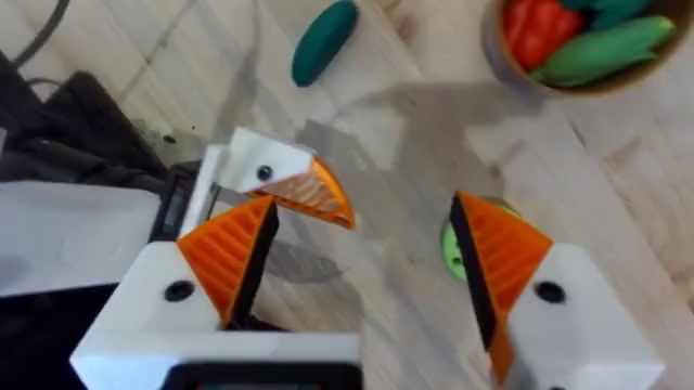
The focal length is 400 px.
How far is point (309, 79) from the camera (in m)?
0.390
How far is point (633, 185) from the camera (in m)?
0.393
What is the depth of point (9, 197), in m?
0.184
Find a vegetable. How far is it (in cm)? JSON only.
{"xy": [323, 41], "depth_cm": 36.8}
